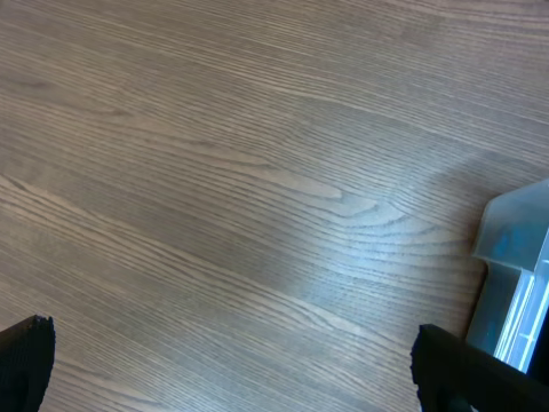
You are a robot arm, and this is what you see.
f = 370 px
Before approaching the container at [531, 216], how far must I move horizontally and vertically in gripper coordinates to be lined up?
23cm to the right and 6cm down
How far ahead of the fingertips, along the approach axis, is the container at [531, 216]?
18cm
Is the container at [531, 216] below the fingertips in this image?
no
